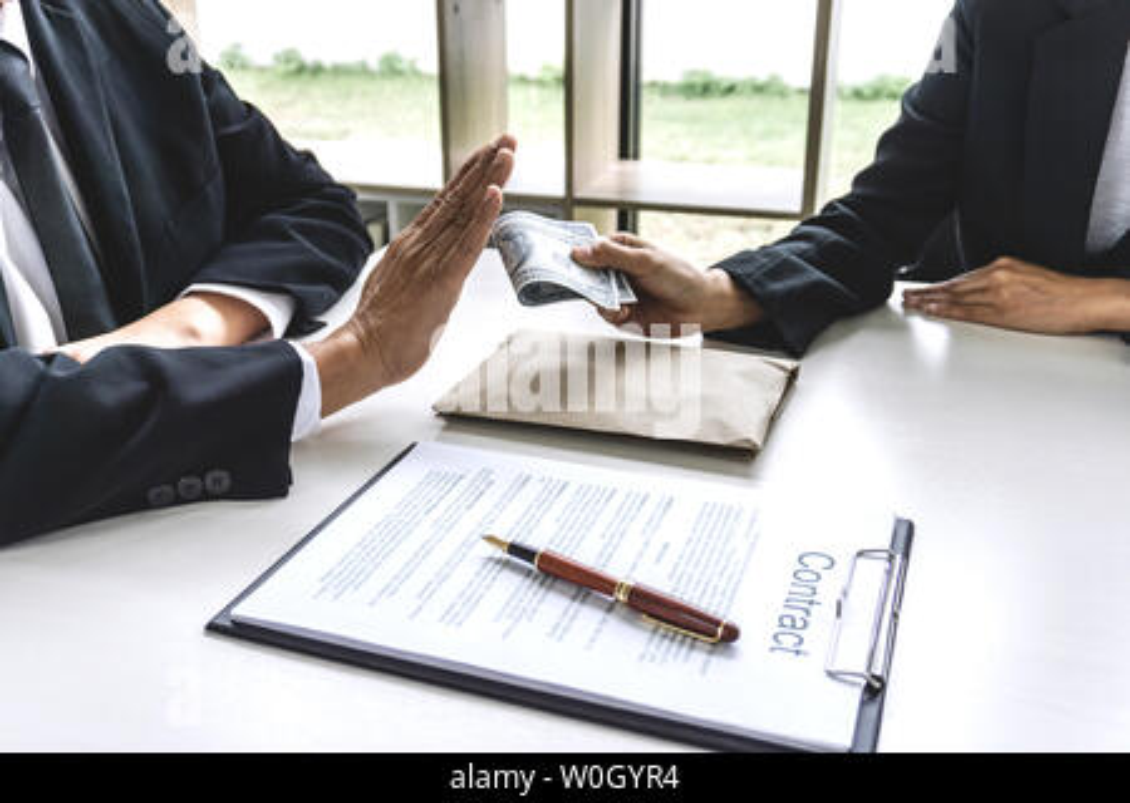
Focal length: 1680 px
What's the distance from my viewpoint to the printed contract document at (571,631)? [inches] The printed contract document at (571,631) sits 32.3 inches from the camera.
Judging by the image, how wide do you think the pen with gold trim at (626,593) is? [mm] The span of the pen with gold trim at (626,593) from edge to edge is 11 millimetres.
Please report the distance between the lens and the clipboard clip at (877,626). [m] The depth of the clipboard clip at (877,626) is 0.821 metres.
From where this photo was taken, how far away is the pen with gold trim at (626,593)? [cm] Relative to the camera, the pen with gold trim at (626,593) sits at a depth of 83.1 centimetres.
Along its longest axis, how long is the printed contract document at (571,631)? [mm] From one end to the other, the printed contract document at (571,631) is roughly 296 millimetres.
